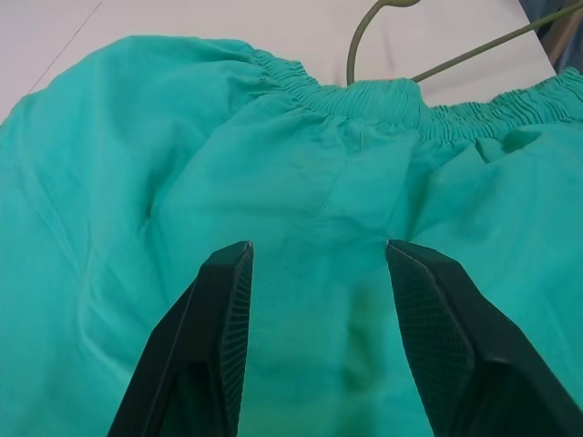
<question>Determine whether the spot at pixel [375, 65] is located at a distance greater than 14 cm from the camera. Write 1 for yes and 0 for no.</question>
<answer>1</answer>
<question>What's the camera's distance to the spot at pixel [172, 322]?</question>
<answer>roughly 6.9 cm</answer>
<question>How far away does the spot at pixel [224, 249] sit from the point where this was shot?</question>
<answer>roughly 9.3 cm</answer>
<question>Is the gap between the camera and the spot at pixel [82, 307] smaller than 8 cm? Write 1 for yes and 0 for no.</question>
<answer>0</answer>
